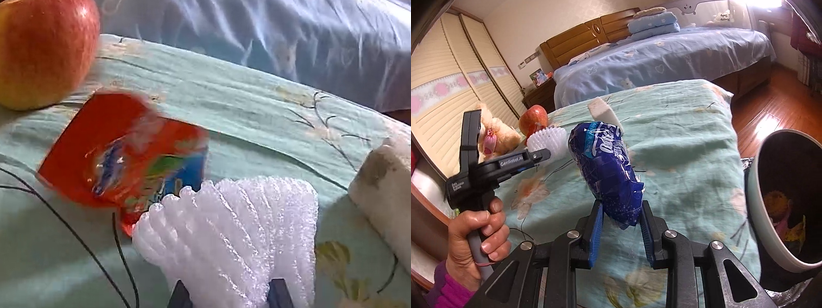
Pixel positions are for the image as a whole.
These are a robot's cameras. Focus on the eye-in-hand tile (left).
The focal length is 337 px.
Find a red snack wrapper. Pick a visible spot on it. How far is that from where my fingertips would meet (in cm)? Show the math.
Where the fingertips would meet: pixel (227, 292), depth ≈ 13.1 cm
Red snack wrapper: pixel (125, 163), depth ≈ 14.1 cm
Ahead = object depth - fingertip depth = 14.1 - 13.1 = 1.0 cm
Right of the fingertips ≈ -4.4 cm
Down from the fingertips ≈ -5.3 cm
Straight-line distance = sqrt(ahead^2 + right^2 + down^2) = sqrt(1.0^2 + (-4.4)^2 + (-5.3)^2) = 7.0 cm
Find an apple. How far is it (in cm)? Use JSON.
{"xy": [38, 46], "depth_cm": 15.4}
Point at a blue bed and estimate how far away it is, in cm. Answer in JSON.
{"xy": [244, 0], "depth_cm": 35.9}
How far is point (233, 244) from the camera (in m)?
0.112
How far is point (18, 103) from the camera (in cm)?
17.8
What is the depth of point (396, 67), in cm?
59.9
